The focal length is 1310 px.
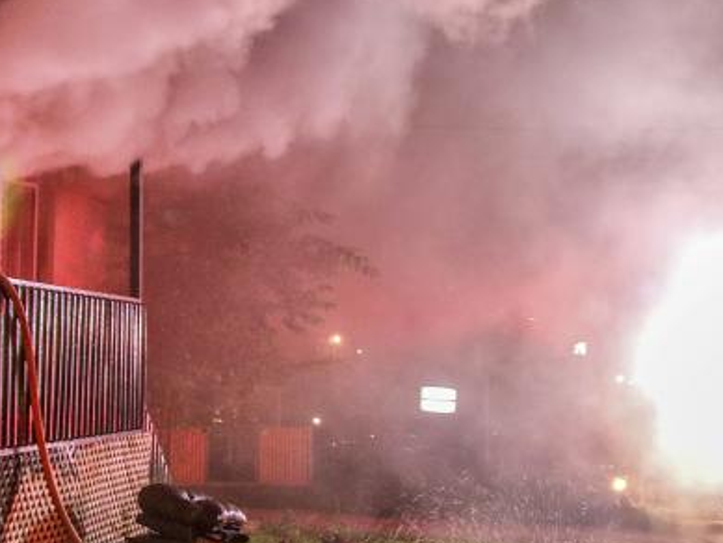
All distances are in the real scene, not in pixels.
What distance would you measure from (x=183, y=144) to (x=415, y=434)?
44.5ft

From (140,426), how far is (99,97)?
3589mm

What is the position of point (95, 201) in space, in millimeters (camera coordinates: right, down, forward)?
(-3844, -1010, 18904)

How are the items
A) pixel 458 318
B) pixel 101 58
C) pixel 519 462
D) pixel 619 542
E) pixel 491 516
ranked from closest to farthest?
pixel 101 58 → pixel 619 542 → pixel 491 516 → pixel 519 462 → pixel 458 318

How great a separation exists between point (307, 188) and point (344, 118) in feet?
8.94

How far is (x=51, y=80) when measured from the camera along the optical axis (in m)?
10.8

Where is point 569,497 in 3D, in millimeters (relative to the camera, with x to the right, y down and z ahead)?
(3229, 3501, 20546)

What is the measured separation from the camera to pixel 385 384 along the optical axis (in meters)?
32.3

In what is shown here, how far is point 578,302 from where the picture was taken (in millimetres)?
32530

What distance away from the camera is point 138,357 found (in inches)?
539

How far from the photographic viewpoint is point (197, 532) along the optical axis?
11033 millimetres

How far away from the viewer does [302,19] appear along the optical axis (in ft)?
44.5

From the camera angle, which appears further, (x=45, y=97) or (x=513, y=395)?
(x=513, y=395)

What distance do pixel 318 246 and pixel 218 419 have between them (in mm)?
4056

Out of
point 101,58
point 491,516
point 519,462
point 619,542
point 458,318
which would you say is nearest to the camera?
point 101,58

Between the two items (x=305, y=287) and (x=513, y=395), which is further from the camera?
(x=513, y=395)

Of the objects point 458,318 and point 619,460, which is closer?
point 619,460

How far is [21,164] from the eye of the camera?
1254cm

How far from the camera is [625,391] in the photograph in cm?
2701

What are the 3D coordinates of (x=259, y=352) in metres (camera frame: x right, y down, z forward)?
(-1.57, 1.23, 20.13)

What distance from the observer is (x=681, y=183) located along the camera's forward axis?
1062 inches

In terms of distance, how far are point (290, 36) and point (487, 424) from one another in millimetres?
13852

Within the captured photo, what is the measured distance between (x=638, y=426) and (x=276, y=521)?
32.1 feet
